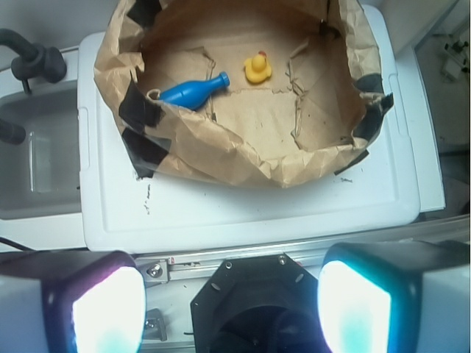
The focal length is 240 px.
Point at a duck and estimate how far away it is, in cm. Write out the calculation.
Location: (257, 65)
Edges: (252, 57), (263, 80)
Size in pixels = sqrt((263 - 252)^2 + (80 - 57)^2) = 25 px
True size ≈ 3.0 cm
Depth = focal length * true size / size in pixels = 240 * 3.0 / 25 = 28.8 cm
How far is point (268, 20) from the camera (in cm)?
29.7
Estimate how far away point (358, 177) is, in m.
0.290
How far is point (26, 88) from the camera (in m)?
0.315
